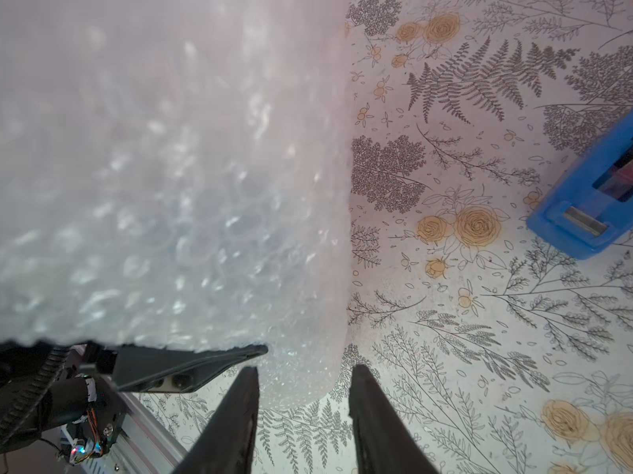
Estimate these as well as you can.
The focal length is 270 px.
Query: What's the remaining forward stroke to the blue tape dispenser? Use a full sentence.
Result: Projected onto the approach axis, the distance from the fingertips to the blue tape dispenser comes to 5.4 inches.
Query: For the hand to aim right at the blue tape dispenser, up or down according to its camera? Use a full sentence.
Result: To line up on the blue tape dispenser, the camera view shows the gripper should go up.
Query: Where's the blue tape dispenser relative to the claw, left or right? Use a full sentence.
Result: To reach the blue tape dispenser, the hand has to go right.
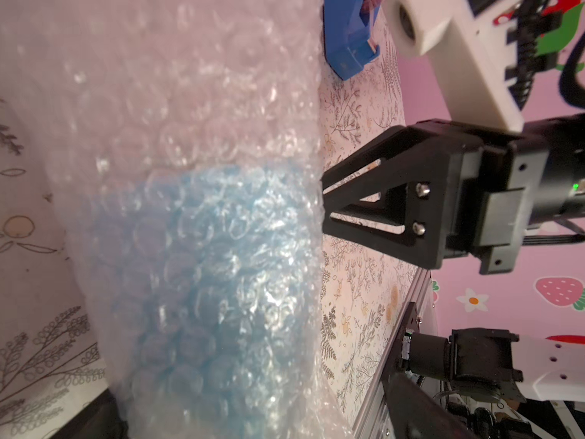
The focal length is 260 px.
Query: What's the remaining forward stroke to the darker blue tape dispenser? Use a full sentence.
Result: Projected onto the approach axis, the distance from the fingertips to the darker blue tape dispenser comes to 10.4 inches.
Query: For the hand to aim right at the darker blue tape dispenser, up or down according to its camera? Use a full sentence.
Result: To line up on the darker blue tape dispenser, the camera view shows the gripper should go up.
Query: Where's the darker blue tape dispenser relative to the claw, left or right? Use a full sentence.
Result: To reach the darker blue tape dispenser, the hand has to go right.
